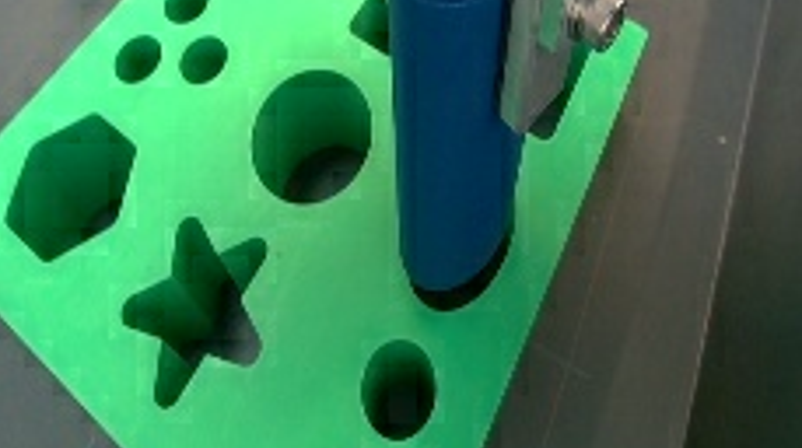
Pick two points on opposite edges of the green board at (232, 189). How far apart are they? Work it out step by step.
True span ≈ 23.0 cm
Endpoints: (47, 86), (521, 350)
Span in pixels = √((521 - 47)² + (350 - 86)²) = 543 px
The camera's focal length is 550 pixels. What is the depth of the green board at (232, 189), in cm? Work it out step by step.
Distance from the camera = focal length × true span / span in pixels = 550 × 23.0 / 543 = 23.3 cm
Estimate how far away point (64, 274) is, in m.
0.21
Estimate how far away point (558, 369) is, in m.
0.25
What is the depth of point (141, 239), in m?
0.22
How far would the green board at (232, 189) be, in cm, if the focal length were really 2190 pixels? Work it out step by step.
Distance from the camera = focal length × true span / span in pixels = 2190 × 23.0 / 543 = 92.8 cm
